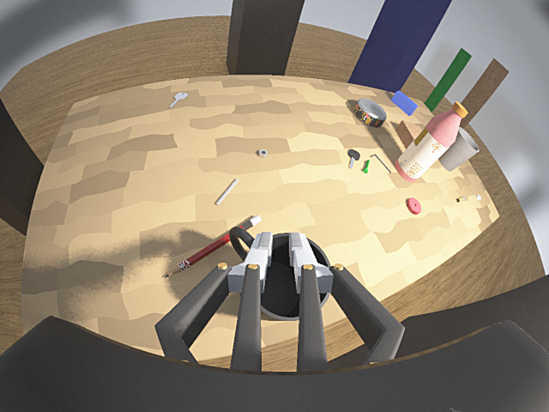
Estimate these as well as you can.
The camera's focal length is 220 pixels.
1. Determine the distance from the pencil seen at (x=211, y=247) to the hex key seen at (x=381, y=162). A rough figure will do. Don't use digits.
Thirty-seven centimetres.
2. distance from the mug seen at (x=279, y=275) to the spot at pixel (x=239, y=81)? A rough figure will do. Don't use digits.
Forty-five centimetres.
3. Tell me the distance between the camera and the hex key seen at (x=381, y=162). A rough figure will do. Don't use digits.
Forty-two centimetres.
